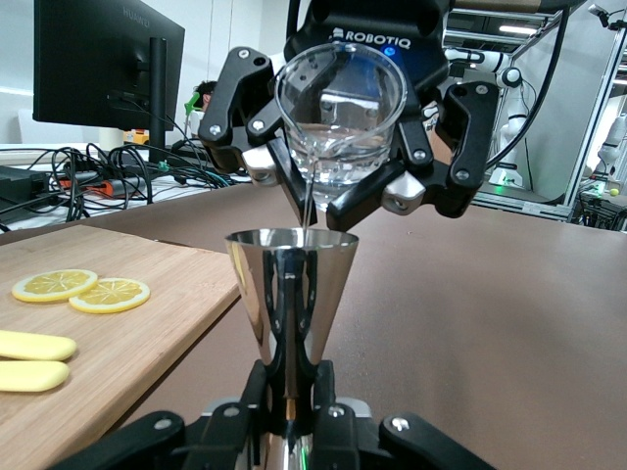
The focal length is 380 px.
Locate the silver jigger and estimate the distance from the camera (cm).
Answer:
(293, 284), 10.7 cm

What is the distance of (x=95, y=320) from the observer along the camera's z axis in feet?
0.898

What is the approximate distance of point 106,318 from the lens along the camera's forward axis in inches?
10.97

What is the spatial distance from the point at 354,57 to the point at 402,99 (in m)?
0.033

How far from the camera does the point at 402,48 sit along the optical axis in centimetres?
22.3

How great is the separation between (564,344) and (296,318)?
394mm

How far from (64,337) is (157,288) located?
10.4cm

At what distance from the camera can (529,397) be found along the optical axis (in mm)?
293

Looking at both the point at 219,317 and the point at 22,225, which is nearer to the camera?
the point at 219,317

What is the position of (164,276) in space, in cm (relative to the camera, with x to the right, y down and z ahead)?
(-14.6, 3.6, 36.2)

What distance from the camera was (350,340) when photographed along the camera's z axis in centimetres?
33.8

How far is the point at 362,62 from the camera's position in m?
0.183

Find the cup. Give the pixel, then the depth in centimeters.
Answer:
(338, 128), 18.7 centimeters

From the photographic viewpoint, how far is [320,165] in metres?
0.183

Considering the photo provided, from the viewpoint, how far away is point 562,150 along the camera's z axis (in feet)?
6.757

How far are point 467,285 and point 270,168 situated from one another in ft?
1.340

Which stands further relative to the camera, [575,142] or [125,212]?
[575,142]

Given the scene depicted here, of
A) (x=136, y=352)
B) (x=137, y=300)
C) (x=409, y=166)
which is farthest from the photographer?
(x=137, y=300)

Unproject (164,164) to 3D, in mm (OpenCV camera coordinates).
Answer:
(-372, -183, 921)
